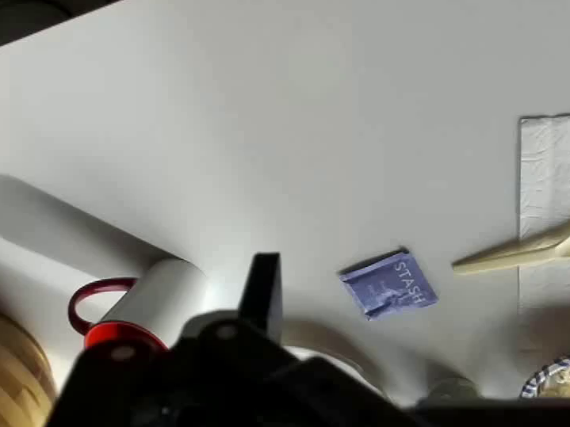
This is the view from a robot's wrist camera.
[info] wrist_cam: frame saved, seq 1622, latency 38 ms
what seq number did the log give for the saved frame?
seq 1622

From where this photo was taken, how far away is the spot at (545, 251)? Use centimeters.
Roughly 48.5 centimetres.

Find the depth of pixel (421, 3). Use centimeters.
Roughly 41.9 centimetres.

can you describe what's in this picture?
a dark gripper hangs over a white table with a white and red mug, a small purple-blue stash packet, a pale utensil on a white napkin and a few partly hidden items.

between pixel (490, 143) and the cup at (159, 304) which is further from camera
The cup at (159, 304).

Depth to the blue tea packet at (389, 284), please. Use centimeters.
Roughly 55.4 centimetres.

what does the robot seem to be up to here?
it seems to be reaching over a table of tea things, maybe to pick something up.

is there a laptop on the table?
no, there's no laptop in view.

